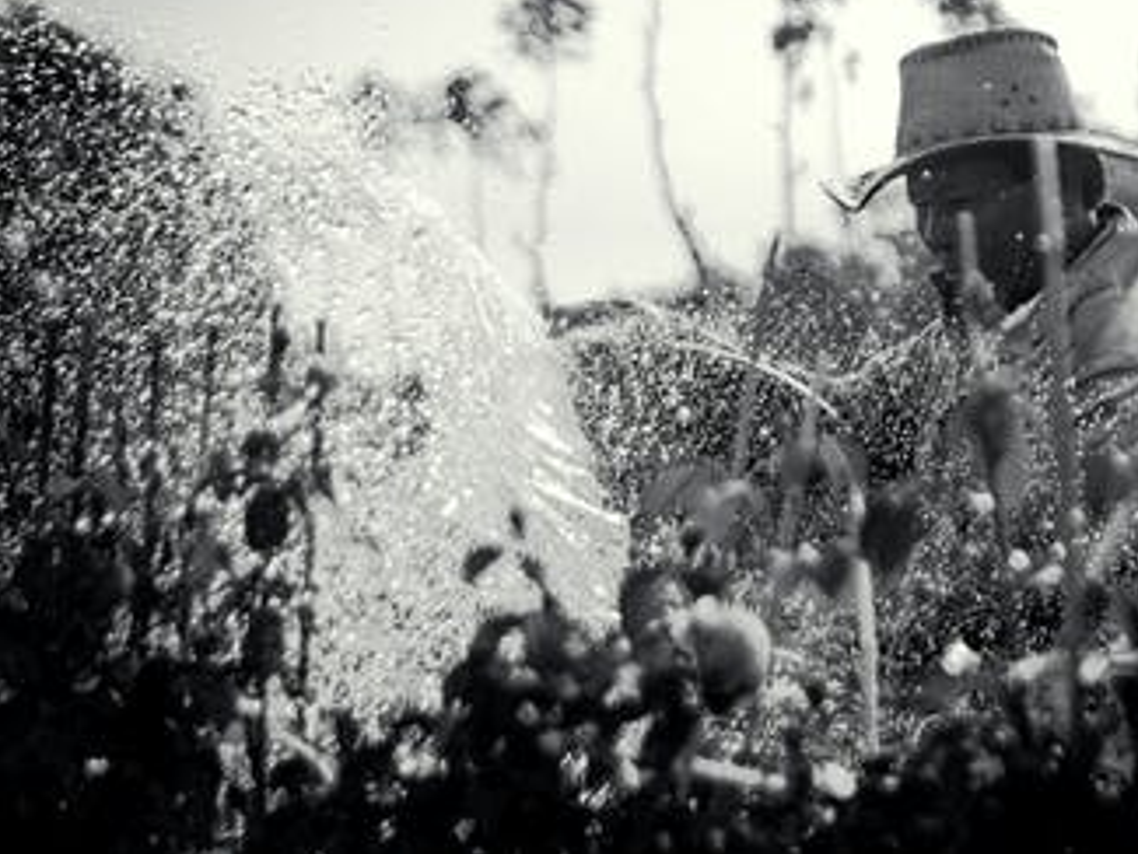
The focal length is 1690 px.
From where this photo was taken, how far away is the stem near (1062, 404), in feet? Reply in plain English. Roughly 4 ft from the viewpoint.
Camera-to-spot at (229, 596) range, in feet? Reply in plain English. Depth: 5 ft.
